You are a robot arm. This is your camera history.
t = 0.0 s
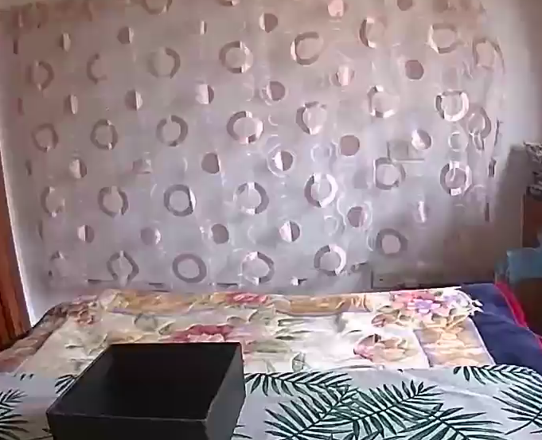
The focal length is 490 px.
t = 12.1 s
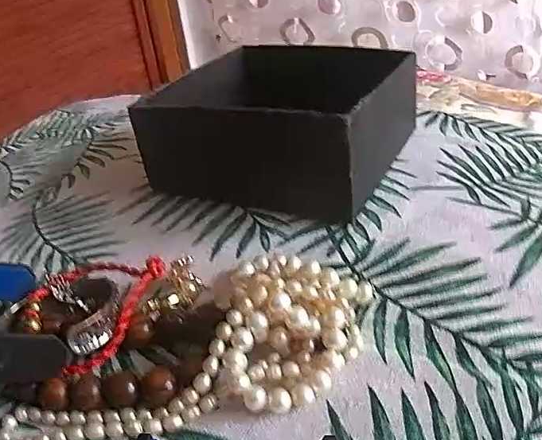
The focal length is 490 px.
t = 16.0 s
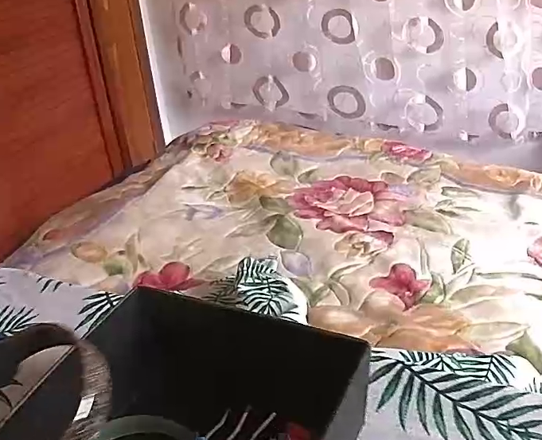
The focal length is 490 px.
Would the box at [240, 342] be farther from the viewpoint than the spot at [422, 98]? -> Nope
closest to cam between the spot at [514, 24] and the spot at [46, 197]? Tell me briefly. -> Going with the spot at [46, 197].
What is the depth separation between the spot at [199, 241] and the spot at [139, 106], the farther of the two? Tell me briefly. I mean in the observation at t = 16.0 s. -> Roughly 1.22m.
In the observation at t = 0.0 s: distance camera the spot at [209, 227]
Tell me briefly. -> Somewhere near 2.25m.
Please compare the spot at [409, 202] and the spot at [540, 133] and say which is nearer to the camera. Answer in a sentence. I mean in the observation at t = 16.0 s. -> The spot at [409, 202] is closer.
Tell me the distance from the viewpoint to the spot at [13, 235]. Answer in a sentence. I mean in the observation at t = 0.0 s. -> Its depth is about 2.30m.
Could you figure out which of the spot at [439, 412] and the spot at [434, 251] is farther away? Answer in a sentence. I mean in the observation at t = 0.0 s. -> I think the spot at [434, 251].
